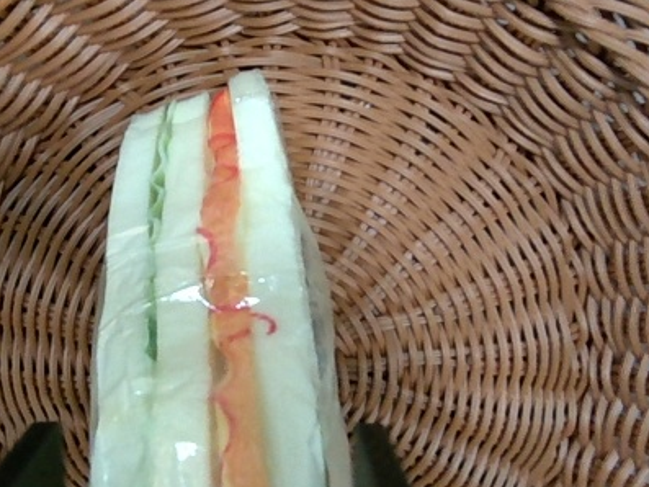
**From where the camera stands, is the sandwich at <216, 332> or the spot at pixel <473, 141> closer?**
the sandwich at <216, 332>

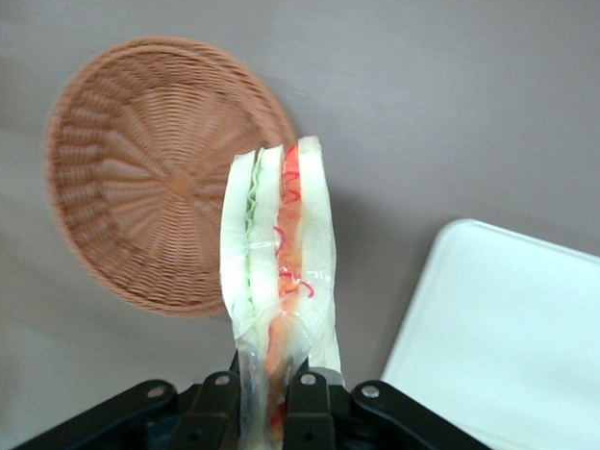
**From where the camera stands, is the sandwich at <278, 244> or the spot at pixel <171, 354> closer?**
the sandwich at <278, 244>

